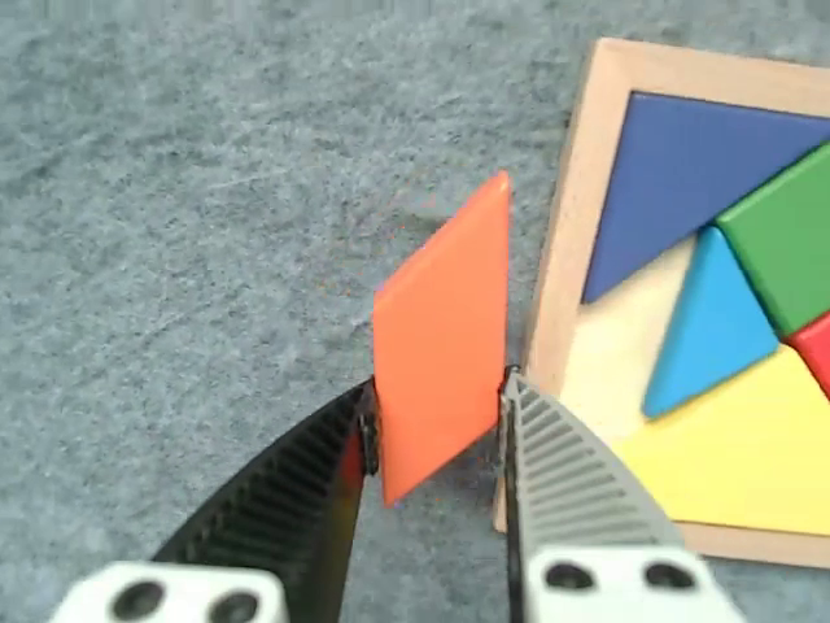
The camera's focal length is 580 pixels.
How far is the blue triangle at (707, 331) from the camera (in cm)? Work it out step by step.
True span ≈ 2.4 cm
Edges: (670, 318), (771, 353)
Span in pixels = √((771 - 670)² + (353 - 318)²) = 107 px
Distance from the camera = focal length · true span / span in pixels = 580 · 2.4 / 107 = 13.0 cm
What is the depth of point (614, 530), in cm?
8.2
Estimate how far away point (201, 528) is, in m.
0.085
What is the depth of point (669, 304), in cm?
14.2
